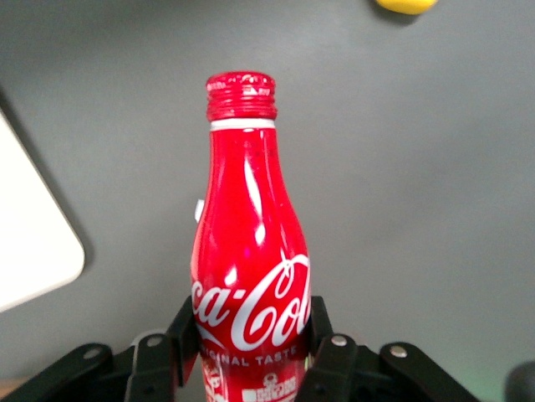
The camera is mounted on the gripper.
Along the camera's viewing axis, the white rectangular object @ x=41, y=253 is 16 inches out.
